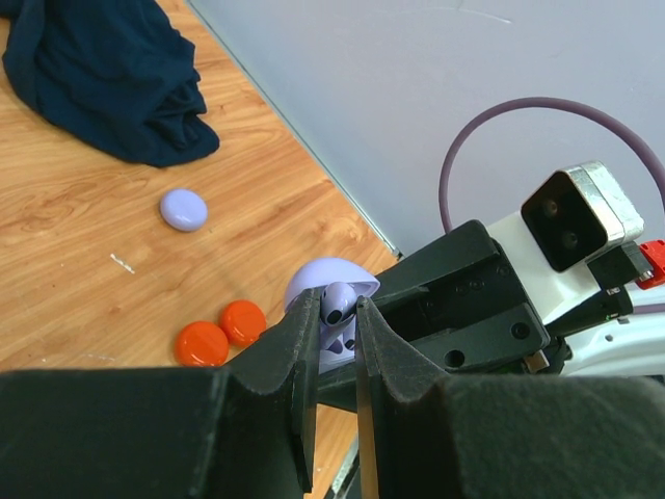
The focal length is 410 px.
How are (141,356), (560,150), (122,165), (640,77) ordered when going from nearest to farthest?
(141,356)
(122,165)
(640,77)
(560,150)

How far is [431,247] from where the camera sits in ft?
0.674

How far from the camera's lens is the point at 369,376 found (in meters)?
0.076

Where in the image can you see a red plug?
(654, 265)

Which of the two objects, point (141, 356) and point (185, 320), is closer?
point (141, 356)

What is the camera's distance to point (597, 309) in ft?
0.806

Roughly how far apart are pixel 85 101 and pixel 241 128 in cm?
22.9

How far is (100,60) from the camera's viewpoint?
385 millimetres

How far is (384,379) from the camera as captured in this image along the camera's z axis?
0.072 metres

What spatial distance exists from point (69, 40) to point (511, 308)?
445mm

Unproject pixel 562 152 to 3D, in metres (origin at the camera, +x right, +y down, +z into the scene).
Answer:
(0.332, -0.150, 0.597)

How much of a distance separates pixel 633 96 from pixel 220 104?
0.567 metres

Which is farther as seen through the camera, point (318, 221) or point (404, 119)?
point (404, 119)

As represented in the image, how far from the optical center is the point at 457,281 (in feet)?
0.697

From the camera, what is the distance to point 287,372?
7.7 centimetres

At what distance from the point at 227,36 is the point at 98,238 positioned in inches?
21.37

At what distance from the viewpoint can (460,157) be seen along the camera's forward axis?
2.177ft

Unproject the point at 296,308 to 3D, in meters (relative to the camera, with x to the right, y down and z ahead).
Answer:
(-0.013, 0.017, 0.125)
